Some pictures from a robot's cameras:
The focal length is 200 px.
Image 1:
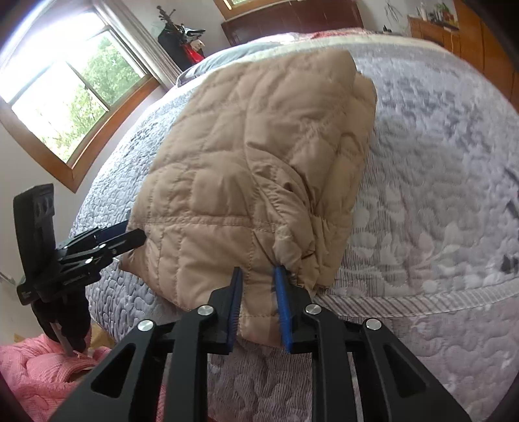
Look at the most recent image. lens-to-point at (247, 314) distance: 0.112 m
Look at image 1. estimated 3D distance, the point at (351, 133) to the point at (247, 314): 0.146 m
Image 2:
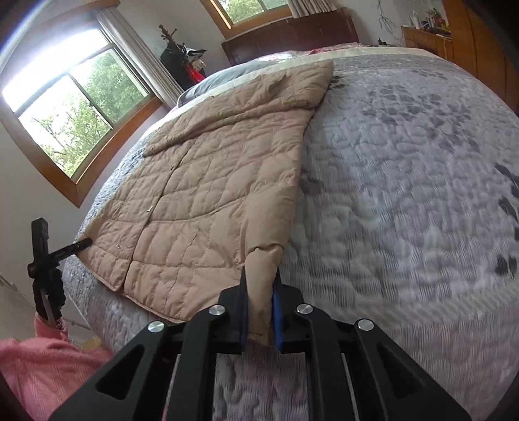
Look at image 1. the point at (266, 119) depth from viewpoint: 0.138 m
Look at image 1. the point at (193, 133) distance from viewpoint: 0.180 m
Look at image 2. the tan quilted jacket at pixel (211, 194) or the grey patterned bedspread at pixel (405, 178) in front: The grey patterned bedspread
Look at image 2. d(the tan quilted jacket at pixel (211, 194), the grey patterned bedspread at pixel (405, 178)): 0.217 m
